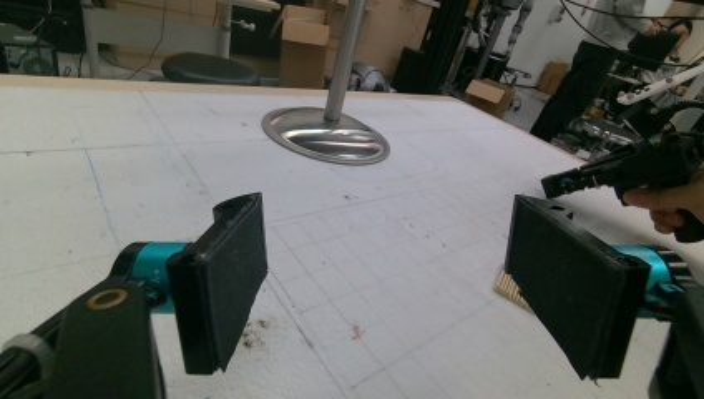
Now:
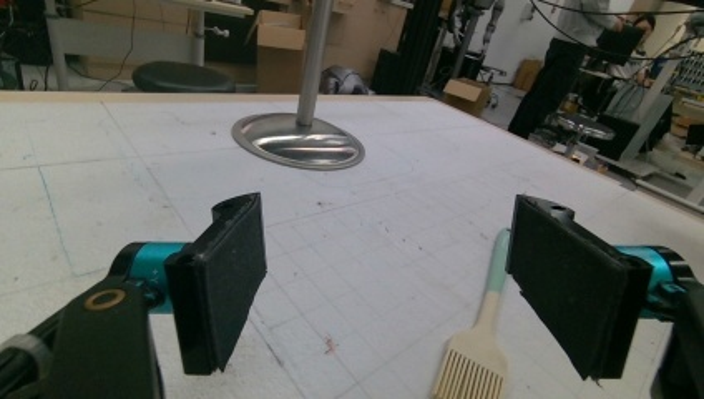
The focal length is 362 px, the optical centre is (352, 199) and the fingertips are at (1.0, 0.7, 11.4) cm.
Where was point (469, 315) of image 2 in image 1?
[490, 311]
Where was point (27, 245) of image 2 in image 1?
[78, 221]
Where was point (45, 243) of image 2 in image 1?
[94, 221]
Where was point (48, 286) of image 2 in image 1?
[98, 260]
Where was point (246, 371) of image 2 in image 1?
[279, 350]
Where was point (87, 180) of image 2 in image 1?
[128, 164]
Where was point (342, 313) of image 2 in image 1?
[369, 302]
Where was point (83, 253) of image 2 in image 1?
[128, 232]
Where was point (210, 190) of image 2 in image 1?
[242, 179]
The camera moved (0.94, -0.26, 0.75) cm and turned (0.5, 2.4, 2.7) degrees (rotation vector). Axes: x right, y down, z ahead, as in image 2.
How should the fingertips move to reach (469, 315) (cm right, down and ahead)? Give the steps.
Same point in image 1: (490, 311)
Lens distortion: small
Corrected for the turn = (490, 311) rotated by (-0.5, -2.4, -2.7) degrees = (478, 307)
Shift in x = 478 − 469 = 9 px, too small to triangulate
Depth ≈ 22.9 cm
Right of the camera = (x − centre x) × depth / focal length = (469 − 352) × 22.9 / 362 = 7.4 cm
Down from the camera = (y − centre y) × depth / focal length = (315 − 199) × 22.9 / 362 = 7.3 cm
From the fingertips = (right, down, depth) − fingertips = (7.4, 7.3, 22.9) − (1.0, 0.7, 11.4) = (6.4, 6.6, 11.5) cm
Between the fingers? no
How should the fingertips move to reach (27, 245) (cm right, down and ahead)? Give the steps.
Same point in image 1: (78, 221)
Lens distortion: small
Corrected for the turn = (78, 221) rotated by (-0.5, -2.4, -2.7) degrees = (55, 239)
Shift in x = 55 − 27 = 28 px
Pixels from centre = 55 − 352 = -297 px
Depth = (focal length × move right − pixels from centre × move ahead) / shift = (362 × 0.94 − (-297) × 0.75) / 28 = (340.28 − (-222.75)) / 28 = 563.03 / 28 = 20.1 cm
Right of the camera ≈ -18.3 cm
Down from the camera ≈ 2.6 cm
From the fingertips = (right, down, depth) − fingertips = (-18.3, 2.6, 20.1) − (1.0, 0.7, 11.4) = (-19.3, 1.9, 8.7) cm
Between the fingers? no
